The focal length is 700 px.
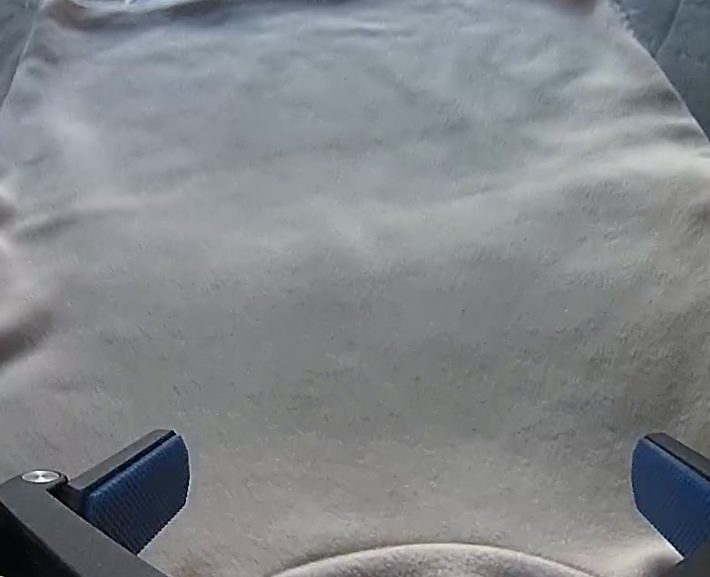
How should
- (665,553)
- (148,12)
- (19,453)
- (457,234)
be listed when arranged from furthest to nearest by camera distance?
(148,12) → (457,234) → (19,453) → (665,553)

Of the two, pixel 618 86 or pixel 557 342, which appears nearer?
pixel 557 342

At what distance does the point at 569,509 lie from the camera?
156 millimetres

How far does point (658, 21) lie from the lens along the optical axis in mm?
293

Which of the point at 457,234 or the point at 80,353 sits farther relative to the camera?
the point at 457,234

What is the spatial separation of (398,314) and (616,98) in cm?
13.4

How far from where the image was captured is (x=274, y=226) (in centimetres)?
22.3

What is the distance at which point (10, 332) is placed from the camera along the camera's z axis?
0.197 meters

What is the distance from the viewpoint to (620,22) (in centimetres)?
27.9

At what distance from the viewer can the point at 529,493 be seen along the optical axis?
0.523 feet

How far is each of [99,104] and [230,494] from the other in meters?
0.187

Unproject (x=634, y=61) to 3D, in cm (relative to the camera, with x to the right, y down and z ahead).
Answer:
(11.5, -9.5, 26.2)

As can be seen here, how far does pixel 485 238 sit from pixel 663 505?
11.6 cm

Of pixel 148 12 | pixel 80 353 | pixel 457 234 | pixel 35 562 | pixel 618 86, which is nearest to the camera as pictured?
pixel 35 562

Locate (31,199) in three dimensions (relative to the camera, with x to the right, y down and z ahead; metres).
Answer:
(-0.122, -0.032, 0.238)

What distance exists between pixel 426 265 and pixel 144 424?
0.308 ft

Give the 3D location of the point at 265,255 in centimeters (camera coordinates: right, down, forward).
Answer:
(-2.8, -1.0, 21.5)

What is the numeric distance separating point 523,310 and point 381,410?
0.050m

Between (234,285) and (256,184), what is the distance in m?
0.045

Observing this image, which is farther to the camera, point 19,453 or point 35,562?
point 19,453

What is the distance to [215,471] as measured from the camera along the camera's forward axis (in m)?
0.170

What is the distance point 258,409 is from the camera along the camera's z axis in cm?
18.1

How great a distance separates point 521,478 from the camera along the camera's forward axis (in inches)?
6.39
